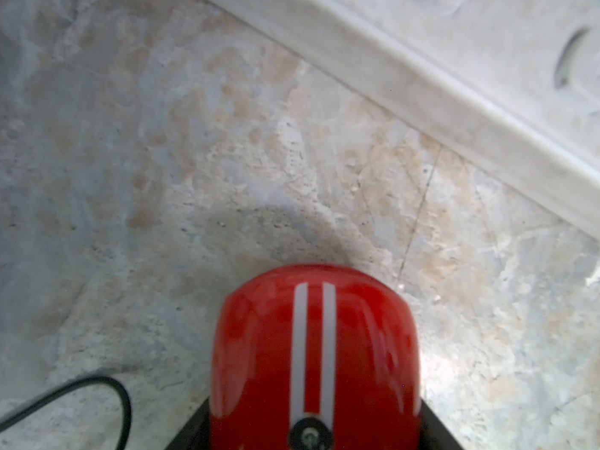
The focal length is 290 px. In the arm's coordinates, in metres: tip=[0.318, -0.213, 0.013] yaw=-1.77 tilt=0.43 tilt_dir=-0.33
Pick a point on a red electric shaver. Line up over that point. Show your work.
Red electric shaver: at (315, 355)
Spot straight below the gripper: (312, 400)
Offset right in the image ≈ -0.001 m
Offset up in the image ≈ 0.027 m
Image right, in the arm's axes = (cos(yaw), sin(yaw)) = (cos(-1.77), sin(-1.77)) = (-0.198, -0.980)
Image up, in the arm's axes = (-sin(yaw), cos(yaw)) = (0.980, -0.198)
Move = offset right × image right + offset up × image up = -0.001 × (-0.198, -0.980) + 0.027 × (0.980, -0.198) = (0.027, -0.004) m
Target = tip + move = (0.318, -0.213) + (0.027, -0.004) = (0.345, -0.217) m
Distance to move = √(0.027² + (-0.004)²) = 0.027 m
Already lined up (within 0.02 m)? 0.027 ≥ 0.02, so no
